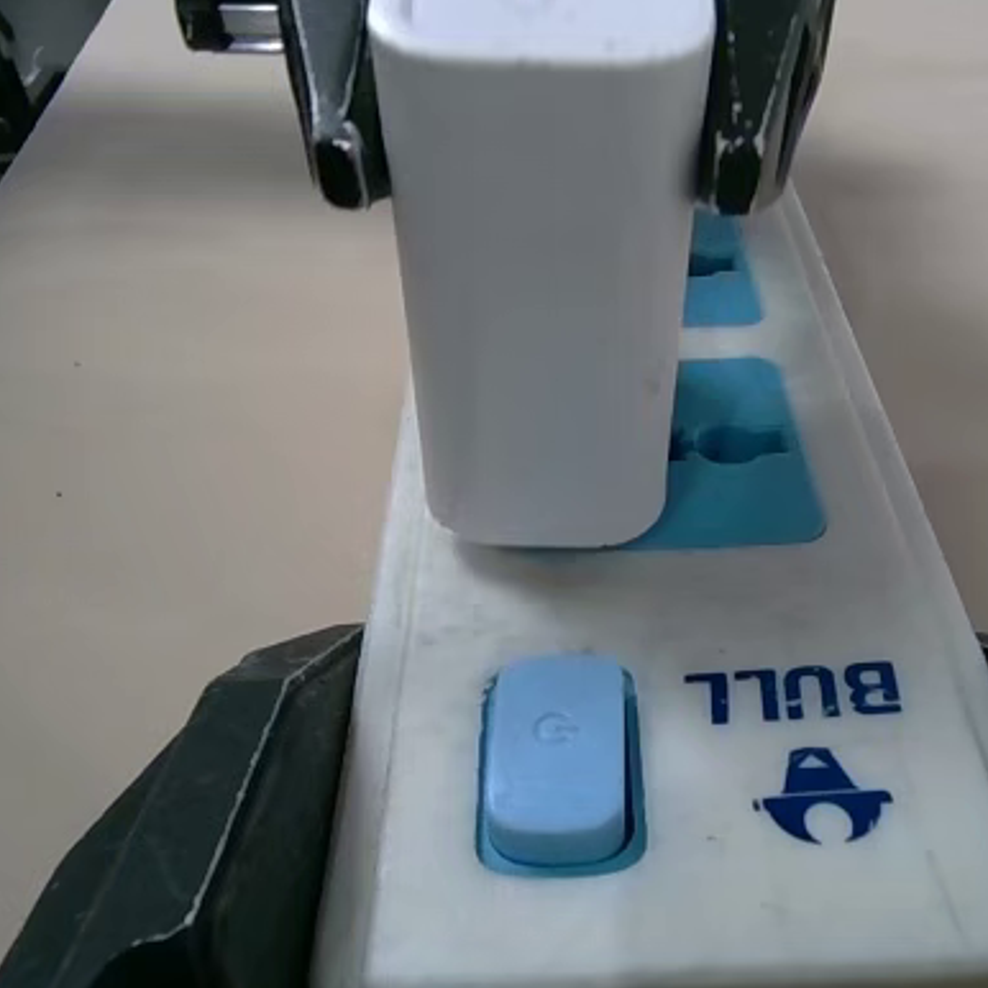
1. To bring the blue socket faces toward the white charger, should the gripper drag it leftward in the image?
Yes.
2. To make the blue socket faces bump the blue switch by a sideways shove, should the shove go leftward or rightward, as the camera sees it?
Leftward.
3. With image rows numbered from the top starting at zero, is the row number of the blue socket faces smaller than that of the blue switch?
Yes.
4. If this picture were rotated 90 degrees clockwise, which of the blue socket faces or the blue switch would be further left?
The blue switch.
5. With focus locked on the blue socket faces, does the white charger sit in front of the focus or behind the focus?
In front of the focus.
